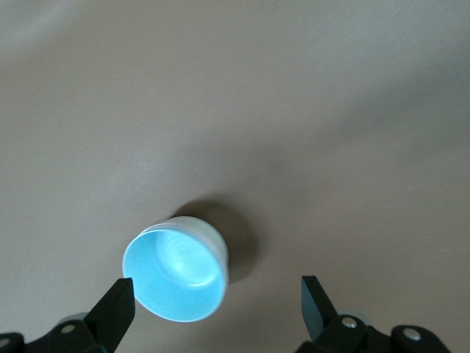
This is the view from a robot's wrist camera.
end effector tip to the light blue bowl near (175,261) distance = 7.7 in
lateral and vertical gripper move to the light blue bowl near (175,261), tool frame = 2.5 in to the left and 2.5 in down
